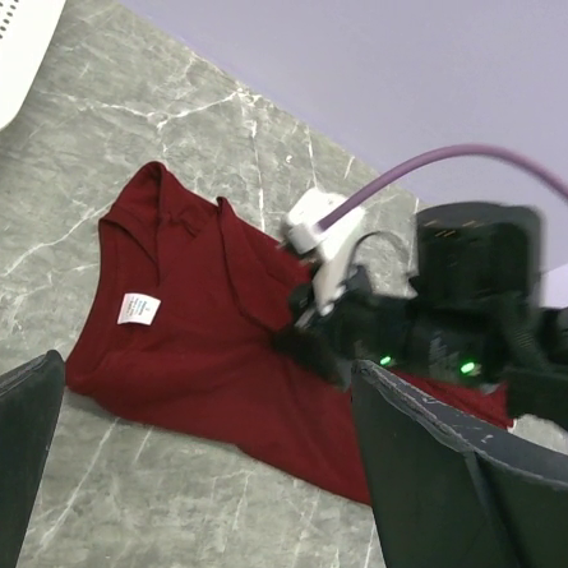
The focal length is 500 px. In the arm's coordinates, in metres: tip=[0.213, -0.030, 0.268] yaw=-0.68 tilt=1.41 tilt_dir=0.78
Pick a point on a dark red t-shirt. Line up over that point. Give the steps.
Dark red t-shirt: at (203, 373)
Spot straight below the gripper: (7, 483)
Gap right in the image ≈ 0.143 m
Gap up in the image ≈ 0.106 m
Image right, in the arm's axes = (cos(yaw), sin(yaw)) = (cos(-0.68), sin(-0.68)) = (0.778, -0.629)
Image up, in the arm's axes = (-sin(yaw), cos(yaw)) = (0.629, 0.778)
Move = gap right * image right + gap up * image up = 0.143 * (0.778, -0.629) + 0.106 * (0.629, 0.778) = (0.178, -0.007) m
Target = tip + move = (0.213, -0.030) + (0.178, -0.007) = (0.391, -0.037) m
Distance to move = sqrt(0.178^2 + (-0.007)^2) = 0.178 m
Lined up before the move (within 0.02 m)? 0.178 >= 0.02, so no
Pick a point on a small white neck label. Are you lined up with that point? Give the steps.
Small white neck label: at (141, 306)
Spot straight below the gripper: (7, 483)
Gap right in the image ≈ 0.077 m
Gap up in the image ≈ 0.152 m
Image right, in the arm's axes = (cos(yaw), sin(yaw)) = (cos(-0.68), sin(-0.68)) = (0.778, -0.629)
Image up, in the arm's axes = (-sin(yaw), cos(yaw)) = (0.629, 0.778)
Move = gap right * image right + gap up * image up = 0.077 * (0.778, -0.629) + 0.152 * (0.629, 0.778) = (0.156, 0.070) m
Target = tip + move = (0.213, -0.030) + (0.156, 0.070) = (0.369, 0.040) m
Distance to move = sqrt(0.156^2 + 0.070^2) = 0.171 m
Lined up (within 0.02 m)? 0.171 >= 0.02, so no
